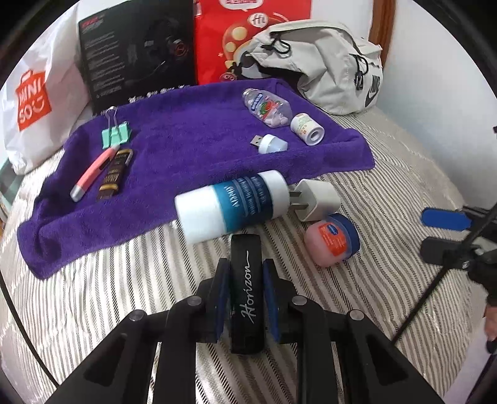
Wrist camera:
<question>Is the left half of the image free of the dark bar?</question>
<answer>no</answer>
<question>If the gripper traveled in a straight line from the camera to each object, which trip would be shorter, the white-and-blue bottle at 233,207 or the green binder clip?</question>
<answer>the white-and-blue bottle</answer>
<question>To drag the green binder clip toward the centre of the photo, which way should it be pulled, left or right?</question>
<answer>right</answer>
<question>Suppose the photo fades out column by column, beginning on the right. Is the green binder clip gone before the middle of the picture?</question>
<answer>no</answer>
<question>If the white-and-blue bottle at 233,207 were turned to face the white plug adapter, would it be facing to the right or left in the photo?</question>
<answer>right</answer>
